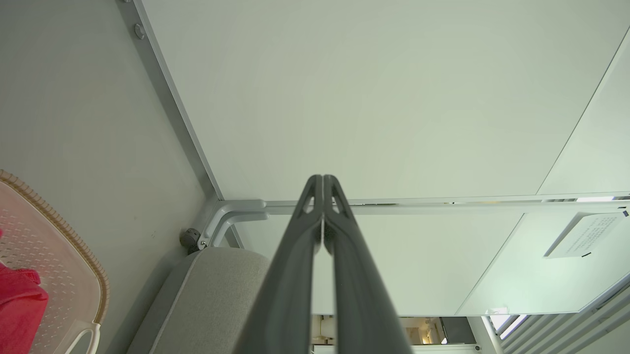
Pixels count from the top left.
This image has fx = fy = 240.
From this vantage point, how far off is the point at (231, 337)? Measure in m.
around 0.490 m

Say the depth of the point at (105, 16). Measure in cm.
around 49.9 cm

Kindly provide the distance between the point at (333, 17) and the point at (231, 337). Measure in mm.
around 708 mm

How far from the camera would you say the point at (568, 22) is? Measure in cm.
around 47.8 cm

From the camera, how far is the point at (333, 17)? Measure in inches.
around 20.2 in

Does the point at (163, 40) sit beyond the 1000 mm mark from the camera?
no

